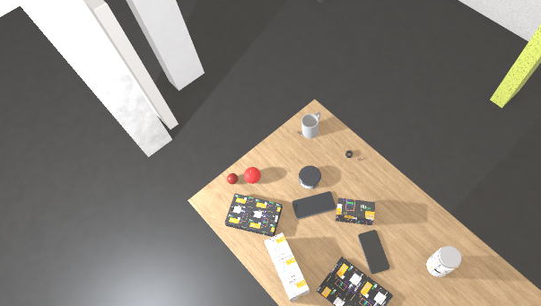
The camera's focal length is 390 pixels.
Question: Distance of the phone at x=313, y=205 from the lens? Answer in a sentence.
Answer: That's 1.41 m.

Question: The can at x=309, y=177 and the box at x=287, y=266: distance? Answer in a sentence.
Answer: I get 0.35 m.

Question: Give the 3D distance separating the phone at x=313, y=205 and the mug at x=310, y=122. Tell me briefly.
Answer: 0.35 m or so.

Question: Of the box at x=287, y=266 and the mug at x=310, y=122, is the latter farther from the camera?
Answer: yep

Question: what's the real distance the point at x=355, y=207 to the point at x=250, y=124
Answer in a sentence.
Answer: My estimate is 1.50 m.

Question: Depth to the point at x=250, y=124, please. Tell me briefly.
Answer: 2.71 m.

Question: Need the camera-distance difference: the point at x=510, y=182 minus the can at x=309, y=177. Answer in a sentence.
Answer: I'd say 0.87 m.

